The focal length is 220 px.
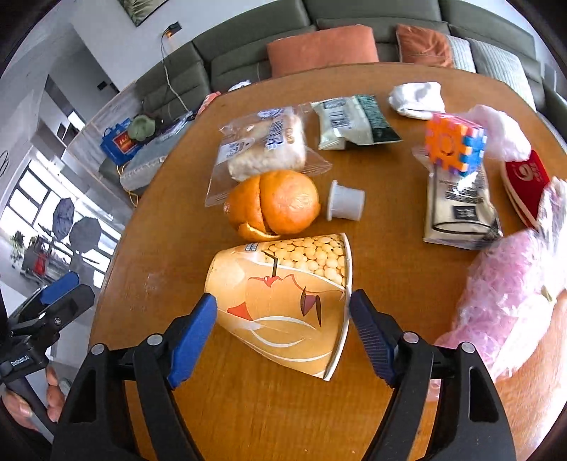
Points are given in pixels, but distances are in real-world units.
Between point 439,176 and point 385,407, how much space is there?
16.2cm

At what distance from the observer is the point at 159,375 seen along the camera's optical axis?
0.050 meters

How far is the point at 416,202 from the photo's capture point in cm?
14.7

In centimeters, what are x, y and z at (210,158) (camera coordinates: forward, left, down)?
(28.4, 10.5, -11.5)

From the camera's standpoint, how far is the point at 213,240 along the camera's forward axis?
0.650ft

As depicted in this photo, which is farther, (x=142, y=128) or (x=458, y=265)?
(x=142, y=128)

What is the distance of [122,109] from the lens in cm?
131.5

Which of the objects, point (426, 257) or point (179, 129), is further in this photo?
point (179, 129)

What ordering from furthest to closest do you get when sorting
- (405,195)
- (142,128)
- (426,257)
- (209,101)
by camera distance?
1. (142,128)
2. (209,101)
3. (405,195)
4. (426,257)

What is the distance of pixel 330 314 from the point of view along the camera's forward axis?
110mm

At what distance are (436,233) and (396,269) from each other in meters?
0.039

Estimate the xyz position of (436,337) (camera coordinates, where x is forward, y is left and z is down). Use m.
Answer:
(0.099, -0.094, 0.060)

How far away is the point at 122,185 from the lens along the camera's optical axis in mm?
1389

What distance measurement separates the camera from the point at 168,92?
3.942 ft

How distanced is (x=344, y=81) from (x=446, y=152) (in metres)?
0.278

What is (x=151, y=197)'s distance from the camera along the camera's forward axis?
0.296m

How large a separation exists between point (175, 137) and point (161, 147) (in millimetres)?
122

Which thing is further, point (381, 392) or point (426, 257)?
point (426, 257)

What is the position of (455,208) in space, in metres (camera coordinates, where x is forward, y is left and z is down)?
(0.116, -0.120, -0.021)

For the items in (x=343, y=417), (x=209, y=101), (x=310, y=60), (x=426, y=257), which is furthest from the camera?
(x=209, y=101)

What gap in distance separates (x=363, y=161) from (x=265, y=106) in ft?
0.753

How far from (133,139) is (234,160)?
5.847ft

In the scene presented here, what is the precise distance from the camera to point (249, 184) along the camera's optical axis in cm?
14.2
